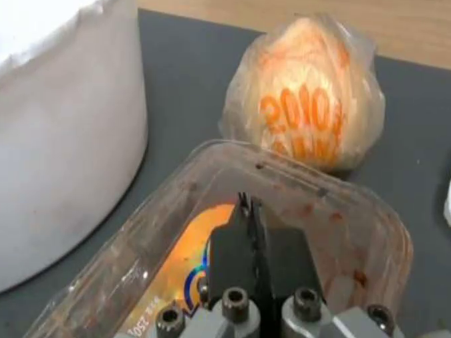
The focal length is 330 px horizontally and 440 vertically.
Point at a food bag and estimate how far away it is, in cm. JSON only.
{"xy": [305, 99], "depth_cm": 16.3}
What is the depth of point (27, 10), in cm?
27.6
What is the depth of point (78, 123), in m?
0.158
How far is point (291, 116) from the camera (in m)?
0.166
